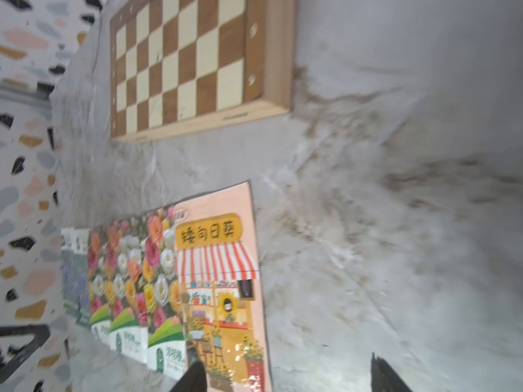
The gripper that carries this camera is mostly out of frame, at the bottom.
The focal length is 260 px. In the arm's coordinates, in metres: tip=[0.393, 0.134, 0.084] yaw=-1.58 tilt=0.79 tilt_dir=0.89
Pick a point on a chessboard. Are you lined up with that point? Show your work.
Chessboard: pixel (203, 56)
Where the gripper would land if lowered straight down: (364, 321)
Gap right in the picture: about -0.103 m
Gap up in the picture: about 0.164 m
Picture right, in the arm's axes = (cos(yaw), sin(yaw)) = (cos(-1.58), sin(-1.58)) = (-0.009, -1.000)
Picture up, in the arm's axes = (-sin(yaw), cos(yaw)) = (1.000, -0.009)
Move = gap right * picture right + gap up * picture up = -0.103 * (-0.009, -1.000) + 0.164 * (1.000, -0.009) = (0.165, 0.102) m
Target = tip + move = (0.393, 0.134) + (0.165, 0.102) = (0.558, 0.236) m
Distance to move = sqrt(0.165^2 + 0.102^2) = 0.194 m
Lined up (within 0.02 m)? 0.194 >= 0.02, so no
